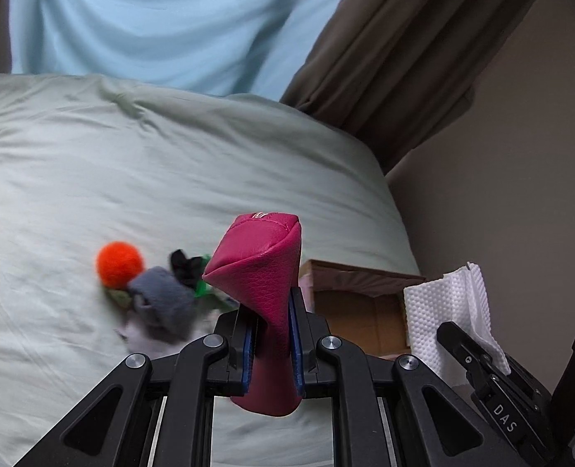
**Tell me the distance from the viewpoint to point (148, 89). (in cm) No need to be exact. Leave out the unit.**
48

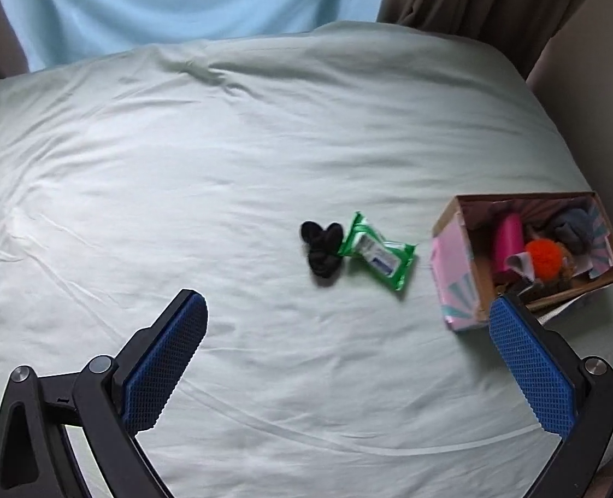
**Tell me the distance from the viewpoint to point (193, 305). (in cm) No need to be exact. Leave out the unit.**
11

